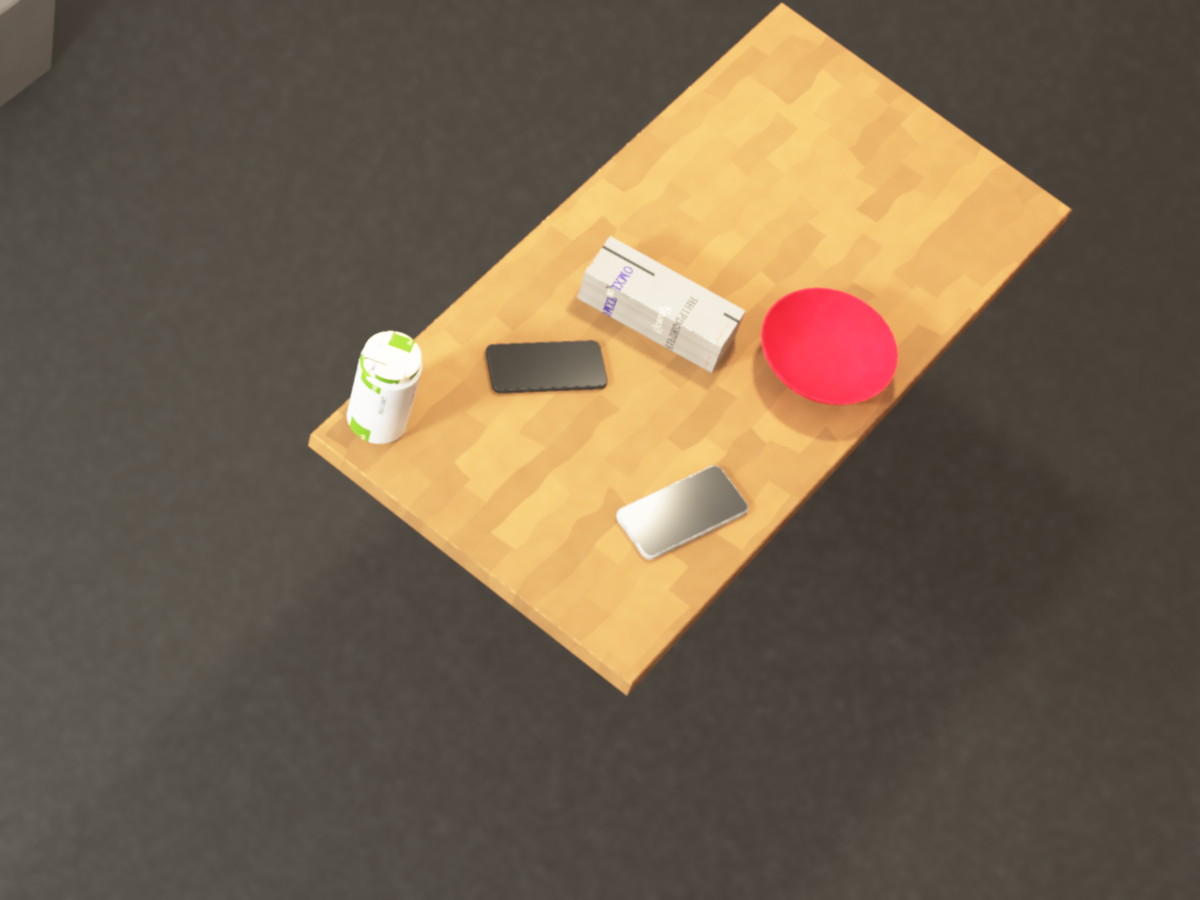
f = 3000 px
> Could you work out the distance between the box at pixel (660, 304) and the phone at pixel (546, 366)? [feet]
0.5
> So how far away from us is the bowl at pixel (829, 346) in this picture? [feet]
12.7
> How far from the camera would you say the phone at pixel (546, 366) is? [feet]
12.4
> What's the depth to the box at pixel (660, 304)? [feet]
12.4
> Let me know whether the jar at pixel (385, 387) is farther from the camera than 8ft.
yes
